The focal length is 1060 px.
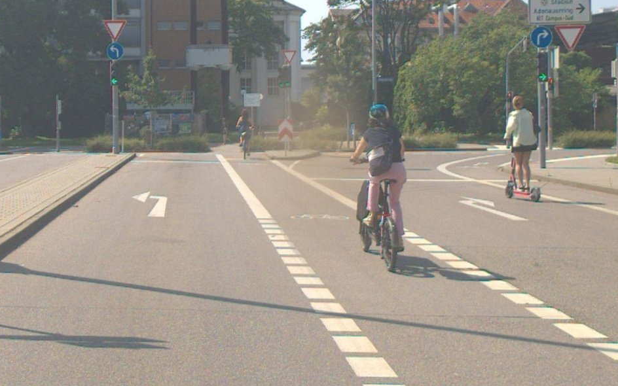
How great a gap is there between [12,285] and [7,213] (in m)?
5.03

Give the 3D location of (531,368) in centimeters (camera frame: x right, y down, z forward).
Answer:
(136, 103, 684)

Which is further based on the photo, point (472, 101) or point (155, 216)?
point (472, 101)

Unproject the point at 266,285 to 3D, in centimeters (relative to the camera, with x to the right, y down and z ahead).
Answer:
(-40, 81, 981)

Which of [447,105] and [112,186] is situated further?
[447,105]

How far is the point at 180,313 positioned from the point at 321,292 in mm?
1601

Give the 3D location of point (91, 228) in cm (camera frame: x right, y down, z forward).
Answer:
(-291, 45, 1404)

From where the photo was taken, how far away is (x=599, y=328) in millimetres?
8287

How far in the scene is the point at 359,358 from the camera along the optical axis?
22.9ft

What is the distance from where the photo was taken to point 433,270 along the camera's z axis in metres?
10.9

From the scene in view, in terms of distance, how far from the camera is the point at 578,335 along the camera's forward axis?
8005 millimetres

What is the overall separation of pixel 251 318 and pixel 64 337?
1.59 meters

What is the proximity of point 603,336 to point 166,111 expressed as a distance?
68.6 metres

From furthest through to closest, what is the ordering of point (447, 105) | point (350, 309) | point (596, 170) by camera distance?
1. point (447, 105)
2. point (596, 170)
3. point (350, 309)

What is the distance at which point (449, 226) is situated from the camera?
1534cm

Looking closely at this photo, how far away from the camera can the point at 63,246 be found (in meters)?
12.0

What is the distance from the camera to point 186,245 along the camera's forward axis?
490 inches

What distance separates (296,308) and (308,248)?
3.77m

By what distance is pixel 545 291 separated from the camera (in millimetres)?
9885

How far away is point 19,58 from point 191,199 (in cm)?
5898

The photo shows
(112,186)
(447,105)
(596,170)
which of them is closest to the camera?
(112,186)

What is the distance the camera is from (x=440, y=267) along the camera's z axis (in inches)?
447

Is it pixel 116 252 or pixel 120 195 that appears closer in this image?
pixel 116 252
